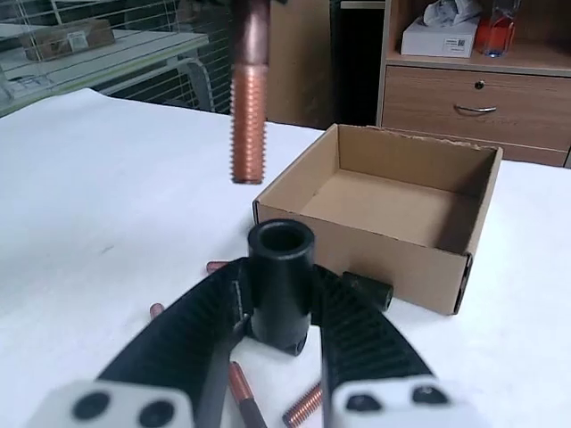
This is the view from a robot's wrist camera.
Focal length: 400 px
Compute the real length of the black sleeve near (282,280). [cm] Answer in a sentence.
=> I'd put the black sleeve near (282,280) at 4.5 cm.
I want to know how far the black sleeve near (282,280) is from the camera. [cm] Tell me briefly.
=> Maybe 12.1 cm.
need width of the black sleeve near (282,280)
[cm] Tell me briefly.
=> About 2.0 cm.
